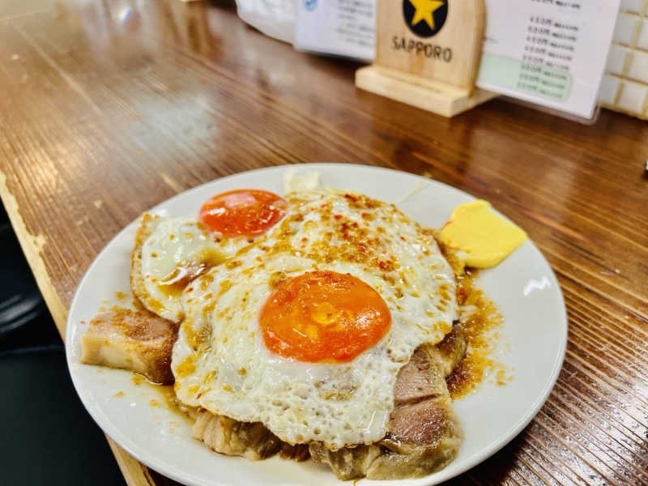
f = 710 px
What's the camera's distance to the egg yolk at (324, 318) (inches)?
9.5

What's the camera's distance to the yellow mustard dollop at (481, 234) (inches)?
11.8

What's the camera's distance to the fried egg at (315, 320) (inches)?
9.5

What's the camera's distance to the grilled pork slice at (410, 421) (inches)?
9.0

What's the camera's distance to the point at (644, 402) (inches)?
9.9

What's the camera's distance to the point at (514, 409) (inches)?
8.9

